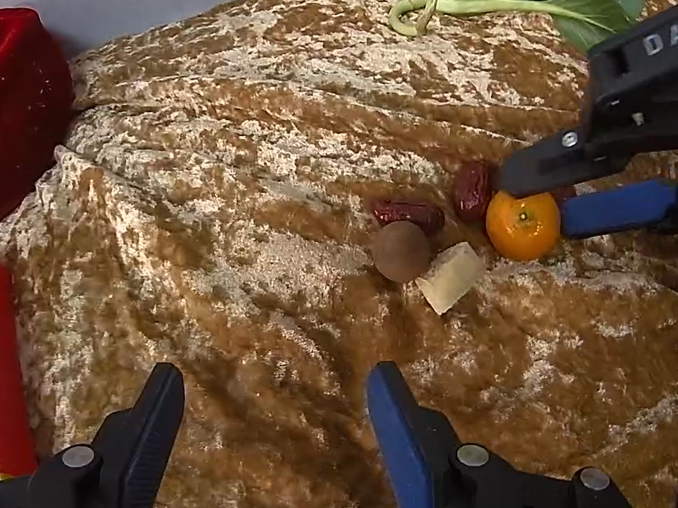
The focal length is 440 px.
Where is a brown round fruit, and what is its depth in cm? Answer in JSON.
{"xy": [400, 250], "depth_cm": 16.0}
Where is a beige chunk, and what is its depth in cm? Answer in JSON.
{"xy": [458, 265], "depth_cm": 15.2}
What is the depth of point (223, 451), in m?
0.146
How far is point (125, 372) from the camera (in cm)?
16.5
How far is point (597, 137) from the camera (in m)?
0.102
